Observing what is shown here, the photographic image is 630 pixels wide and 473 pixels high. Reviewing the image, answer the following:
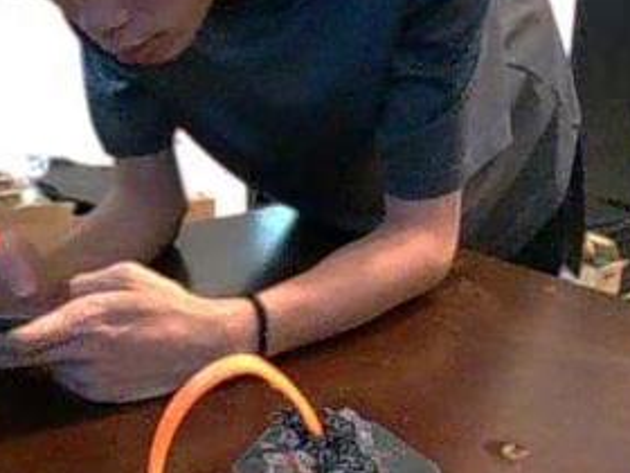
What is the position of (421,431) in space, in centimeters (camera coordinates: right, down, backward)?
(5.6, 10.3, -47.8)

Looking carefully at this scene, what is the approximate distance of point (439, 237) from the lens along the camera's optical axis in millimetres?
707

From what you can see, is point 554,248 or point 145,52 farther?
point 554,248

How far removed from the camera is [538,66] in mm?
871

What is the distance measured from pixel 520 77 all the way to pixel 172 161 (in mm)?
322

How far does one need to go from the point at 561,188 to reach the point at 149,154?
42.1 centimetres

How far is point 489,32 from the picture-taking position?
697 millimetres

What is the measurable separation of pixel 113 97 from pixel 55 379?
332 millimetres

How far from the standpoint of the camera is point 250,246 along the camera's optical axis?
0.856 meters

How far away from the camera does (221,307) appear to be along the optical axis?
1.824 feet

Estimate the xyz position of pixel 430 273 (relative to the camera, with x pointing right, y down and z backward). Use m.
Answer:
(0.085, 0.029, -0.693)

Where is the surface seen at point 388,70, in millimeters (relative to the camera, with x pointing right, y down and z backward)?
(52, -122, -699)

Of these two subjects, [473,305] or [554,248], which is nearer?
[473,305]

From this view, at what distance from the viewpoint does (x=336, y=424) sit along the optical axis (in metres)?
0.099

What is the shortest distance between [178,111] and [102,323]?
330 millimetres

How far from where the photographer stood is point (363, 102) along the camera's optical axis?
718 millimetres

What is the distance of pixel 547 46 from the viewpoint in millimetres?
896

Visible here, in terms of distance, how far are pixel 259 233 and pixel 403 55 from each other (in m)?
0.277

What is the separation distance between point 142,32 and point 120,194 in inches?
11.16

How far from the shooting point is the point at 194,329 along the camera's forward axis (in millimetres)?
540
